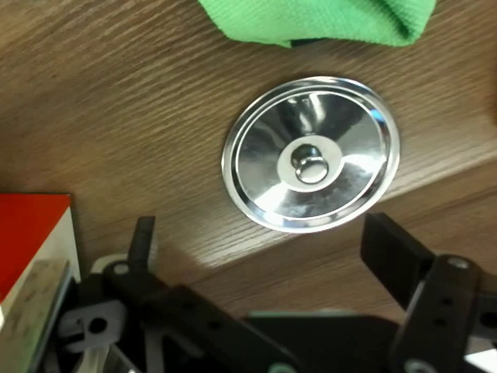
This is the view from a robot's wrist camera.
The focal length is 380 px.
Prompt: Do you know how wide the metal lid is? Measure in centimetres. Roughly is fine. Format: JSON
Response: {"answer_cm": 10}

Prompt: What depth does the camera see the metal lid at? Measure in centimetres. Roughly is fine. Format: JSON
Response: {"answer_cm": 21}

